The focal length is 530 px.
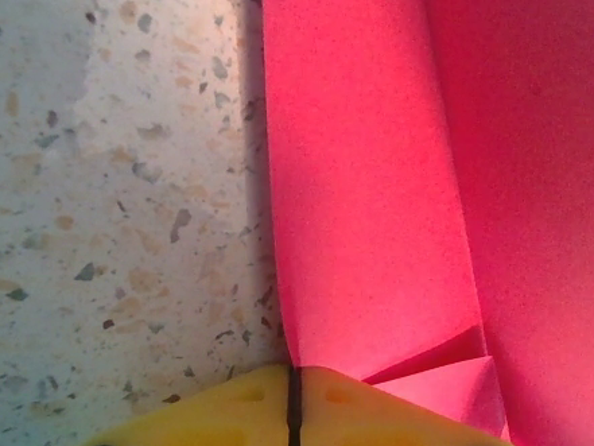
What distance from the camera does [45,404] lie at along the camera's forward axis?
7.3 cm

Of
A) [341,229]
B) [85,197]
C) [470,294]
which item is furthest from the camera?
[470,294]

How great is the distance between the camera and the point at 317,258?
0.087 metres

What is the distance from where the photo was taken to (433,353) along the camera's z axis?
0.107 meters

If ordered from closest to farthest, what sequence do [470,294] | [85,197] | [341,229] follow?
[85,197] → [341,229] → [470,294]

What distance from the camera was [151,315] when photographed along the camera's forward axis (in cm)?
7.7

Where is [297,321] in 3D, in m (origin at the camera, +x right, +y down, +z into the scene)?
(0.000, 0.016, 0.089)

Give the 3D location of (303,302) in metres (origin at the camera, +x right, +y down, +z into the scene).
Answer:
(0.001, 0.013, 0.088)

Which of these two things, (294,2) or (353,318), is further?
(353,318)

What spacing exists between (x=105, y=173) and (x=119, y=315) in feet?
0.069

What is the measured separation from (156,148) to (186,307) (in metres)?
0.025

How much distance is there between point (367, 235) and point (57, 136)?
0.167 ft

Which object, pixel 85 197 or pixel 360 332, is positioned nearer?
pixel 85 197

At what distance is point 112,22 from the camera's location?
61 mm

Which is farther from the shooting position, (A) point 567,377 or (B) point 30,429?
(A) point 567,377

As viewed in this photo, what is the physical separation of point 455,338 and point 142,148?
75mm

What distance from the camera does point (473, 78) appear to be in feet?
0.277

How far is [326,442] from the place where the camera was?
0.065 m

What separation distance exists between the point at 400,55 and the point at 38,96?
5.4 cm

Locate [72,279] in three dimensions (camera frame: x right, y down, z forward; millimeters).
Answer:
(-30, 7, 69)

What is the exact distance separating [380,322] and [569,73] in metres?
0.052

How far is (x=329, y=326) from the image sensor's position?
9.2 cm

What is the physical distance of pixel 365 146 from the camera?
0.085 metres
